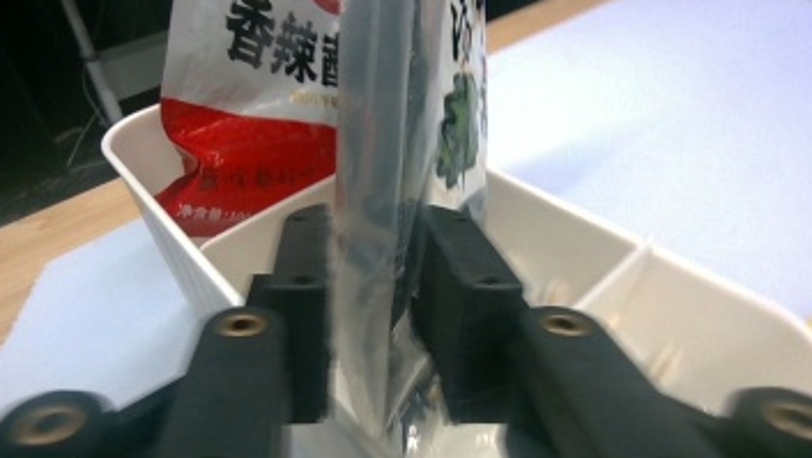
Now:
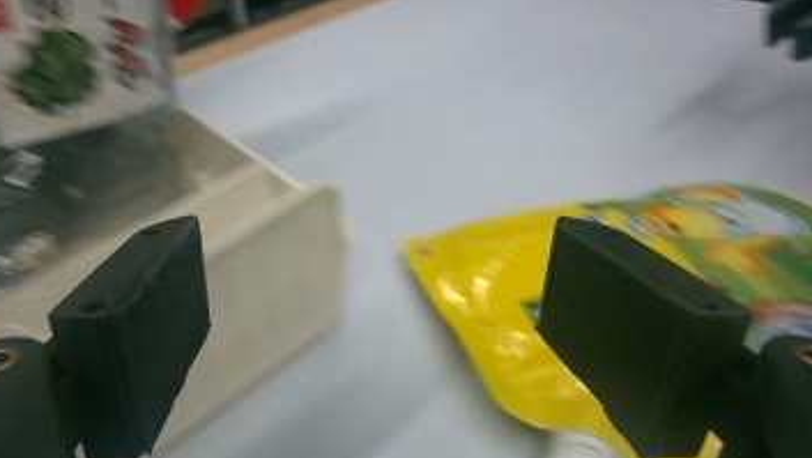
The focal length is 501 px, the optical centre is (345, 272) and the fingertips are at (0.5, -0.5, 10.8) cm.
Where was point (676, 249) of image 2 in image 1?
out of view
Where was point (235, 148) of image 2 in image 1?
[544, 202]
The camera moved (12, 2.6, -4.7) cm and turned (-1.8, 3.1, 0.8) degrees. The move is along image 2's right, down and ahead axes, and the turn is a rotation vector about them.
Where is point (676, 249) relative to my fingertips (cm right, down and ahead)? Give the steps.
In image 1: out of view, so can't triangulate
Depth ≈ 23.2 cm
Right of the camera ≈ 15.5 cm
Down from the camera ≈ -1.0 cm
Offset = (right, down, depth) - fingertips = (15.5, -1.0, 23.2) - (0.5, -0.5, 10.8) = (15.0, -0.5, 12.4) cm
Would closing now pinch that exact spot? no
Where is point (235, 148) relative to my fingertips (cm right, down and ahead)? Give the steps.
In image 1: (544, 202)
Lens distortion: small
With the camera's turn undone = (544, 202) rotated by (1.8, -3.1, -0.8) degrees = (513, 185)
Shift in x = 513 - 235 = 278 px
Pixels from centre = 513 - 345 = 168 px
Depth = (focal length · move right - pixels from centre · move ahead) / shift = (501 · 12 - 168 · (-4.7)) / 278 = (6012 - (-789.6)) / 278 = 6801.6 / 278 = 24.5 cm
Right of the camera = (x - centre x) · depth / focal length = (235 - 345) · 24.5 / 501 = -5.4 cm
Down from the camera = (y - centre y) · depth / focal length = (148 - 272) · 24.5 / 501 = -6.1 cm
Offset = (right, down, depth) - fingertips = (-5.4, -6.1, 24.5) - (0.5, -0.5, 10.8) = (-5.9, -5.6, 13.7) cm
Would closing now pinch that exact spot? no
